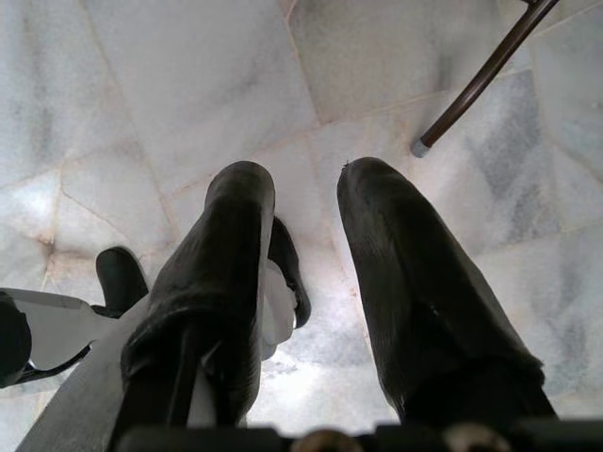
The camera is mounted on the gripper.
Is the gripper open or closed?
The gripper is open.
Can you measure the spot located at x=480, y=79 to the spot at pixel x=67, y=255? I need it in meters. Use a full sentence.
The spot located at x=480, y=79 and the spot at pixel x=67, y=255 are 0.689 meters apart.
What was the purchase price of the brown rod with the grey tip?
Cannot be determined from the photo.
Find the depth of the spot at pixel x=466, y=233. I need it in meters. Use a full sentence.
The spot at pixel x=466, y=233 is at a depth of 0.614 meters.
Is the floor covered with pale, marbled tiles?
Yes, the floor is covered with pale, marbled tiles.
How much distance separates the camera from the spot located at x=480, y=79? I need it in meters. Use a full sentence.
In camera coordinates, the spot located at x=480, y=79 has a depth of 0.500 meters.
